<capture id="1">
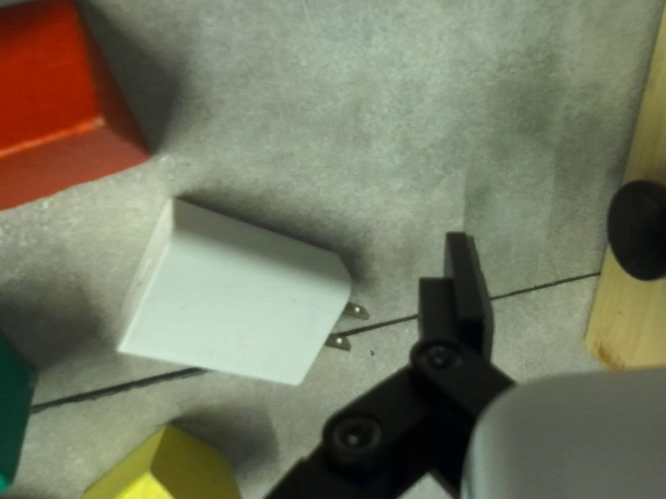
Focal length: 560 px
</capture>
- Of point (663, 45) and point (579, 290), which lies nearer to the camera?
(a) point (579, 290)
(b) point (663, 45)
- (b)
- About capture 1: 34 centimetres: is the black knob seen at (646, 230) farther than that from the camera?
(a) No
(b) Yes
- (a)
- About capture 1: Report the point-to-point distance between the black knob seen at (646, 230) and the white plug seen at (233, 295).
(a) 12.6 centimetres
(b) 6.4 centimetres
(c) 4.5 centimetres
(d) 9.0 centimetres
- (a)
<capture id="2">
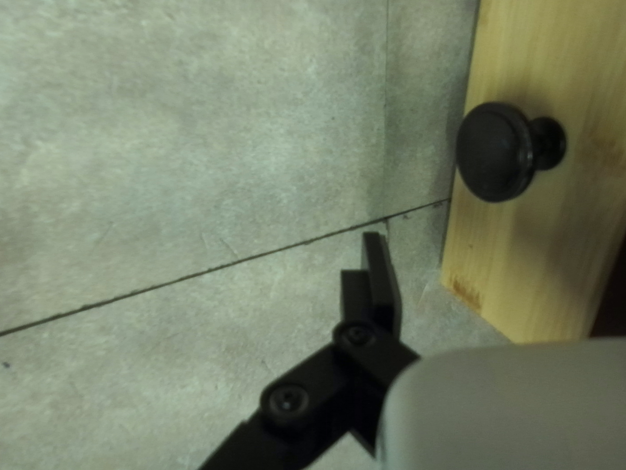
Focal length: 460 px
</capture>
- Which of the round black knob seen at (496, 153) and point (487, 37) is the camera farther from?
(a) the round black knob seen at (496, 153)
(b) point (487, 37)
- (b)
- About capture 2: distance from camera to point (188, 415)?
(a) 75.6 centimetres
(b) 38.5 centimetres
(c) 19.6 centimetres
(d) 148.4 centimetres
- (c)
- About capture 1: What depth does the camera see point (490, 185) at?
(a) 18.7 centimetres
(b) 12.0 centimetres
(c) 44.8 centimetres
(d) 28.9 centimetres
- (a)
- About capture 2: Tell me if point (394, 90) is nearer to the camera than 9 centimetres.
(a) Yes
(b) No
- (b)
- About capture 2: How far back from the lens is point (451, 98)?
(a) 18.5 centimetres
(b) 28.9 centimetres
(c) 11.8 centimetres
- (a)
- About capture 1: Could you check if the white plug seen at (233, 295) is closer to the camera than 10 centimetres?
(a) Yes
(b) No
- (b)
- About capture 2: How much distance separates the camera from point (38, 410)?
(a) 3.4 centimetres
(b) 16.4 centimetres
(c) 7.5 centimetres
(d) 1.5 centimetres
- (b)
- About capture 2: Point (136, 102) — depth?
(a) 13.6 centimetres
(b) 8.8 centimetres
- (a)
